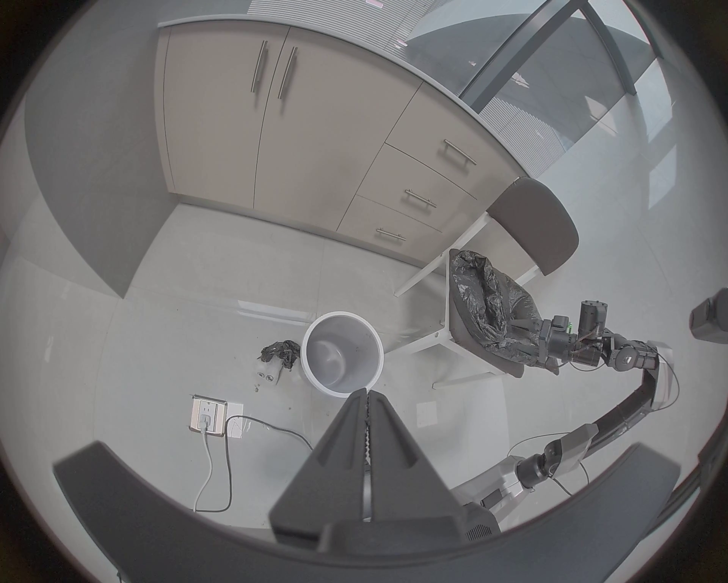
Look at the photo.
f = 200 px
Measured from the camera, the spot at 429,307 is 1.095 m away.
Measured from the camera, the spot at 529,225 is 0.501 m away.
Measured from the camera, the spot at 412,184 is 0.658 m away.
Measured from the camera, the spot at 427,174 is 0.617 m away.
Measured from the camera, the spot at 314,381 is 0.436 m away.
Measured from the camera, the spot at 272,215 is 0.811 m away.
